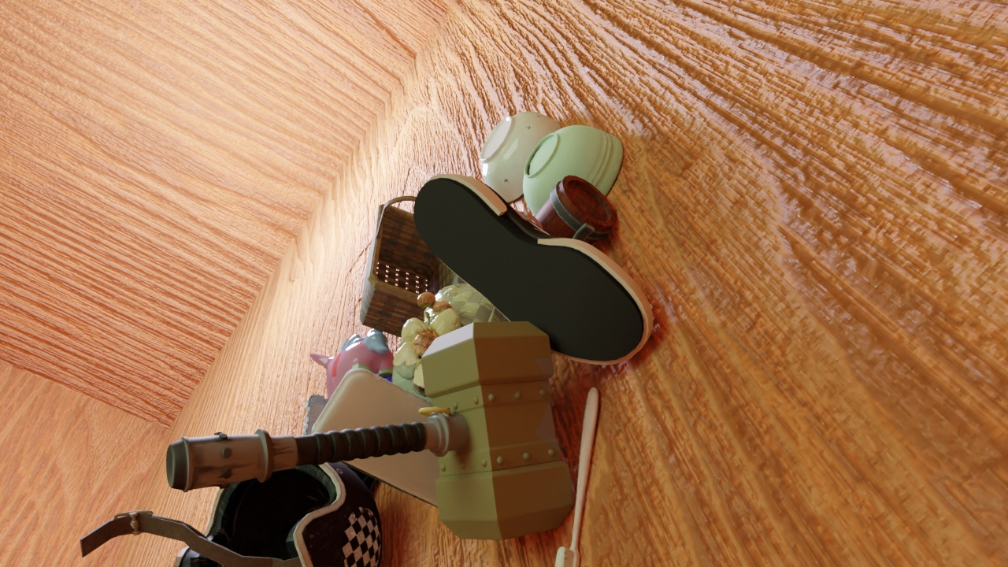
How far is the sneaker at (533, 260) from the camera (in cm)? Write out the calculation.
Edge pixels: (418, 191), (643, 346)
Real size parallel to the image plane ≈ 28.6 cm
Apparent size = √((643 - 418)² + (346 - 191)²) = 273 px
Focal length ≈ 720 px
Depth = focal length · real size / apparent size = 720 · 28.6 / 273 = 75.4 cm
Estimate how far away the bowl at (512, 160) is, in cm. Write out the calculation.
Edge pixels: (544, 114), (499, 195)
Real size parallel to the image plane ≈ 14.6 cm
Apparent size = √((544 - 499)² + (195 - 114)²) = 93 px
Depth = focal length · real size / apparent size = 720 · 14.6 / 93 = 113.0 cm
